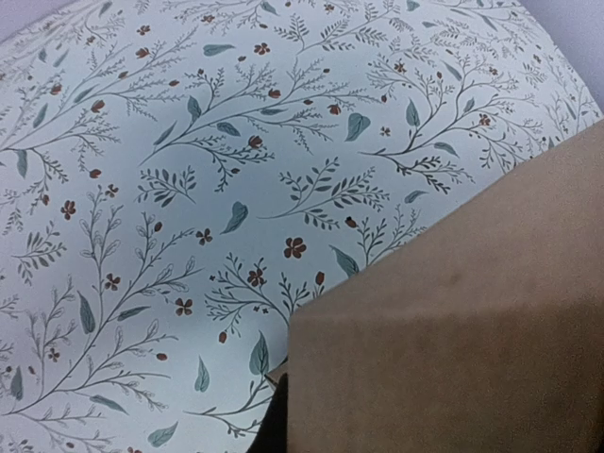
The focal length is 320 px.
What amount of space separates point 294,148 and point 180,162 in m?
0.095

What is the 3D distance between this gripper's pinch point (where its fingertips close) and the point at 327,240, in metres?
0.156

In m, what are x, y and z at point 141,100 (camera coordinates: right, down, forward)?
(-0.148, -0.113, 0.262)

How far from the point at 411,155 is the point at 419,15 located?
21.6 centimetres

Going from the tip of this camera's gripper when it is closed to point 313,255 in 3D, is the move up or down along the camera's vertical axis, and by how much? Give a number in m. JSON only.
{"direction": "up", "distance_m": 0.028}

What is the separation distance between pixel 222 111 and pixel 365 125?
127 mm

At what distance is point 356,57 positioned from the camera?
0.296 metres

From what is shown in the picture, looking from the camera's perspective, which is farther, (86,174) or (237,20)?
(237,20)

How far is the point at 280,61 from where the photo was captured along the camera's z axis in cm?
28.5

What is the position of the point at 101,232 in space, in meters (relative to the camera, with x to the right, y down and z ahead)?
(-0.160, 0.009, 0.227)

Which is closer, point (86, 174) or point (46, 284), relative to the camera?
point (46, 284)

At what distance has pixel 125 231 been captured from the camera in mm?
230

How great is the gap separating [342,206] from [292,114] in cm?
9.2

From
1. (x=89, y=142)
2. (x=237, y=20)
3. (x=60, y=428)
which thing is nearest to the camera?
(x=60, y=428)

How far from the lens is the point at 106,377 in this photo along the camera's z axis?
0.198 m

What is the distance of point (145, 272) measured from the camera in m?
0.223

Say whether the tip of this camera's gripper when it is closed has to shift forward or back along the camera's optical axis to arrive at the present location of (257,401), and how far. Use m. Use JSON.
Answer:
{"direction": "back", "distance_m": 0.018}

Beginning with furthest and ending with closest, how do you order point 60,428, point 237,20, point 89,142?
point 237,20 → point 89,142 → point 60,428

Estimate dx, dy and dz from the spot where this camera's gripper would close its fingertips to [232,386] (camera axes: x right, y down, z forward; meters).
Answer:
(-0.048, 0.065, 0.115)

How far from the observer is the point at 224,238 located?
23.6 centimetres

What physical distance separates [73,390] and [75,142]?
0.719ft

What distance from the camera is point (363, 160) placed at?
0.263 m

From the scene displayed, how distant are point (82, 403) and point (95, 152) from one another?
0.705ft

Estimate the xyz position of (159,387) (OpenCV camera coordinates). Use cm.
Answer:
(-10.3, 12.2, 20.1)

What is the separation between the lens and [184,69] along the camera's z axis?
275mm

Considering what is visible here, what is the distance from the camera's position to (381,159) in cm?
26.6
